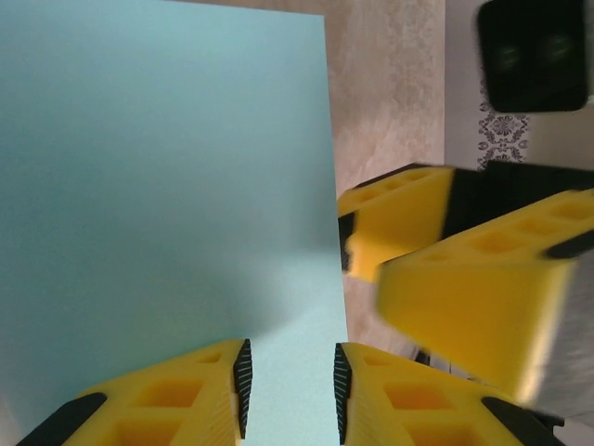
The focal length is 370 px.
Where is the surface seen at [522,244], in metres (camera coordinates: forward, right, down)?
(0.085, 0.054, 0.004)

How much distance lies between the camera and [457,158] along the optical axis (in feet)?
1.967

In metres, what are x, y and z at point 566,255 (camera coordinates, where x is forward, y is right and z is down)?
(0.074, 0.057, 0.006)

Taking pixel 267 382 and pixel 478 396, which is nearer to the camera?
pixel 478 396

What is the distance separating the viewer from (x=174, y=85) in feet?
0.244

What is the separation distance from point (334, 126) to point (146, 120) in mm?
173

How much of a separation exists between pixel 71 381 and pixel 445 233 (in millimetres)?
133

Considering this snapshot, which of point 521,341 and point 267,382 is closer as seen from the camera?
point 521,341

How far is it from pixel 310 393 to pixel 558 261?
0.074 metres

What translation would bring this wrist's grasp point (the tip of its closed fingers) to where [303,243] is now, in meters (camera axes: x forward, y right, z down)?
(0.011, 0.003, -0.029)

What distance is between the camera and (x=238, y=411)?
0.086 metres

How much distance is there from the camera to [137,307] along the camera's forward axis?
2.95 inches

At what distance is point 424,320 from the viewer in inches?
3.41

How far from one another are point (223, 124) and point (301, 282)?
4.9 centimetres

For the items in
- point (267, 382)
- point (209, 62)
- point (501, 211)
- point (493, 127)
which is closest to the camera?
point (209, 62)

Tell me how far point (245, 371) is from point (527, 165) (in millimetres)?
124

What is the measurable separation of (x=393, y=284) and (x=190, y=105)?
62mm

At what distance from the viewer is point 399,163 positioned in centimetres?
35.1

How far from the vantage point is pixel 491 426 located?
56 millimetres

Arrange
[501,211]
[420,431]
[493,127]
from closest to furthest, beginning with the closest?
[420,431], [501,211], [493,127]

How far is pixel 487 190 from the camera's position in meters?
0.150

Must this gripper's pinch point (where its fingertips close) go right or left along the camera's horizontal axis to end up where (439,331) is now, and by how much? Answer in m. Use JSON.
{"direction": "right", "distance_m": 0.034}

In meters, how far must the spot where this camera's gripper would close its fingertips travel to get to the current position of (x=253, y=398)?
0.017

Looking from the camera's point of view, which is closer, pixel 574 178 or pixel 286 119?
pixel 286 119

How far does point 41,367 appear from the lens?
68mm

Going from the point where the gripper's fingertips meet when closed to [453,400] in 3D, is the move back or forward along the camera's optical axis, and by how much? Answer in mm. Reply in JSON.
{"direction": "back", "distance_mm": 30}

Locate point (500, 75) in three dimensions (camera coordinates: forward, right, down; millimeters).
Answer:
(140, 81, -58)
